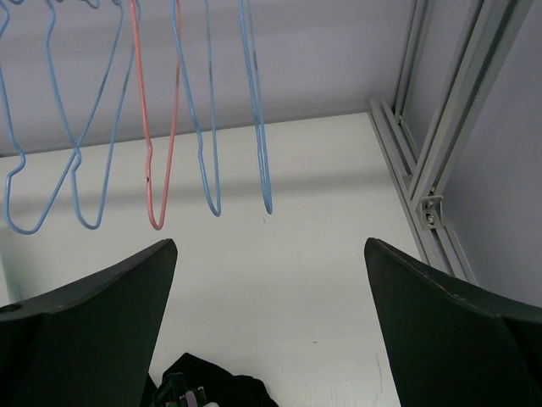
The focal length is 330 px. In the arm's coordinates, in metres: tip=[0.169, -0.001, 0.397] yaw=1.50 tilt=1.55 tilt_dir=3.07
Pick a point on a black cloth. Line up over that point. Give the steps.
Black cloth: at (212, 386)
Spot straight below the gripper: (303, 395)
Error right in the image: about -0.123 m
Error up in the image: about 0.009 m
Image right, in the arm's axes = (cos(yaw), sin(yaw)) = (cos(1.50), sin(1.50)) = (0.071, 0.997)
Image up, in the arm's axes = (-sin(yaw), cos(yaw)) = (-0.997, 0.071)
Move = error right * image right + error up * image up = -0.123 * (0.071, 0.997) + 0.009 * (-0.997, 0.071) = (-0.018, -0.122) m
New position = tip + move = (0.169, -0.001) + (-0.018, -0.122) = (0.151, -0.123) m
Length of the move = sqrt((-0.018)^2 + (-0.122)^2) = 0.123 m
Lined up before moving (within 0.02 m)? 0.123 >= 0.02, so no
